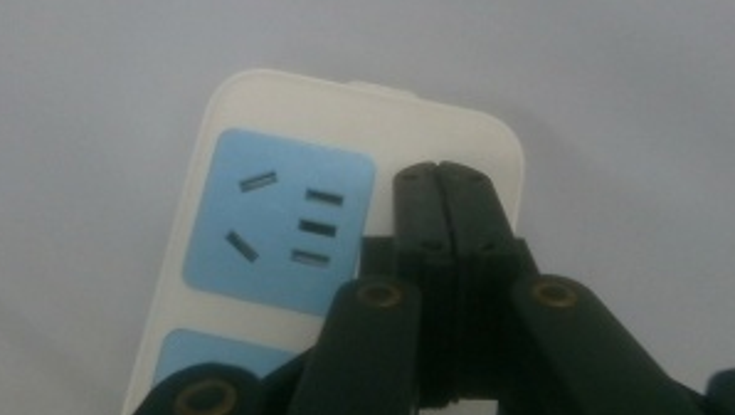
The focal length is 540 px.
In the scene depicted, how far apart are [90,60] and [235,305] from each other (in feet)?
0.285

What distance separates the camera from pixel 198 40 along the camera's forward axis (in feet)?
0.492

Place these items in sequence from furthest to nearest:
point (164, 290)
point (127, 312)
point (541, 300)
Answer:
point (127, 312)
point (164, 290)
point (541, 300)

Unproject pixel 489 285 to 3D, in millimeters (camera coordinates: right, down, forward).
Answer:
(18, 11, 78)

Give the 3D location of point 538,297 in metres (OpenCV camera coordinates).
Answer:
(0.023, 0.012, 0.072)

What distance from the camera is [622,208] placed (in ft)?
0.469

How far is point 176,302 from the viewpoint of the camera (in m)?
0.113

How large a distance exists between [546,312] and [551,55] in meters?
0.102

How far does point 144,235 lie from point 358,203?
64 mm

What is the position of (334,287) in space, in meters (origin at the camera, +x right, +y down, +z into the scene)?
(-0.007, 0.016, 0.113)

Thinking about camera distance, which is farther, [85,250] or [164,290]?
[85,250]

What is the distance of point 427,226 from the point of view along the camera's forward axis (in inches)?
3.28

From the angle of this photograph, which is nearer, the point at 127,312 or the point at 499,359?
the point at 499,359

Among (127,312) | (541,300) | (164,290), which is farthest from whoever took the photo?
(127,312)

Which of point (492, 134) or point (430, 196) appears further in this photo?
point (492, 134)

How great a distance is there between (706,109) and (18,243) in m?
0.191

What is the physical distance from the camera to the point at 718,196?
0.143m

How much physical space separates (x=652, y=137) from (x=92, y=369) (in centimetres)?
16.0

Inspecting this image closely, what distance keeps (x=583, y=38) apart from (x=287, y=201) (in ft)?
0.321

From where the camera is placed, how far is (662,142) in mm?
145

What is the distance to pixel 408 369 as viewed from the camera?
0.197 ft

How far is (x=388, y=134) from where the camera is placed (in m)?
0.117

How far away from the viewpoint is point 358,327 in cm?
6.7
